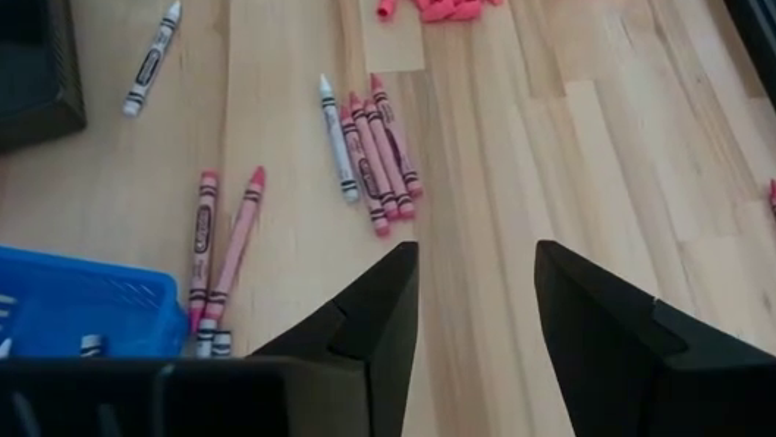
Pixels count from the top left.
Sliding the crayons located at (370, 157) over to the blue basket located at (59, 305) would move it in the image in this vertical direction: down.
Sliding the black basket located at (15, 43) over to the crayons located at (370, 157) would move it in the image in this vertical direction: down.
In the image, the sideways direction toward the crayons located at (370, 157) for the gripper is left.
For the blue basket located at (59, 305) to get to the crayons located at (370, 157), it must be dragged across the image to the right.
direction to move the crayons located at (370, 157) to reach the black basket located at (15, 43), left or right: left
